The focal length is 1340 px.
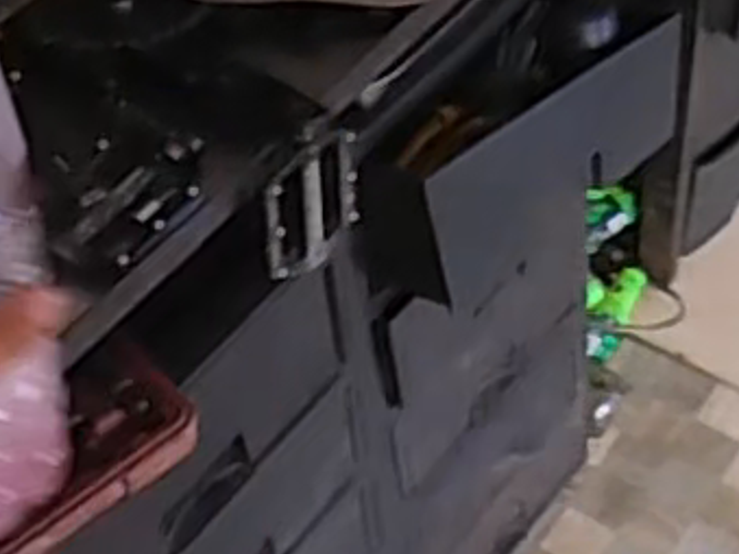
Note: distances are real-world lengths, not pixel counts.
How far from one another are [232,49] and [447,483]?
0.603m

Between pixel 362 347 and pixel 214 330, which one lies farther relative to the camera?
pixel 362 347

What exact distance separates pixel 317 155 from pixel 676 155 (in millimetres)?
900

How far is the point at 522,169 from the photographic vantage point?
1.114 m

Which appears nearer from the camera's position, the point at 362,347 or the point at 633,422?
the point at 362,347

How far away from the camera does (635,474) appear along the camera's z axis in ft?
5.427

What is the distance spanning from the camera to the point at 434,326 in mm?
1217

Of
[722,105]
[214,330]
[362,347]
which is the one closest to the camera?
[214,330]

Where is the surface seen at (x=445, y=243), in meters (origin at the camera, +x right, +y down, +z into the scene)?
(0.062, -0.028, 1.099)

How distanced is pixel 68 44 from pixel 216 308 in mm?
200

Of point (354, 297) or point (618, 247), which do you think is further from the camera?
point (618, 247)

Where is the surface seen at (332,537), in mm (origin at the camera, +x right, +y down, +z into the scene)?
(-33, 229, 1208)

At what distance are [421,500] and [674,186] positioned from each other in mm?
598

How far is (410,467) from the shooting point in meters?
1.290

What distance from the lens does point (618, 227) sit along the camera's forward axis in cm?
179.6

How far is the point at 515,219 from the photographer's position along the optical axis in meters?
1.171

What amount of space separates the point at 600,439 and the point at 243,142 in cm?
93.5

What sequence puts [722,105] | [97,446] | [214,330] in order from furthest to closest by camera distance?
[722,105]
[214,330]
[97,446]

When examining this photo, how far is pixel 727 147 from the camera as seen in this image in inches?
67.80

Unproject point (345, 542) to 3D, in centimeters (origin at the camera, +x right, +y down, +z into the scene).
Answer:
(-2.2, 23.8, 123.3)

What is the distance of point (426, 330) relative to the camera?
1.201m

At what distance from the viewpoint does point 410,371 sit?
3.959 ft

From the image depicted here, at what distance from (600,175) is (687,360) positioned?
674mm
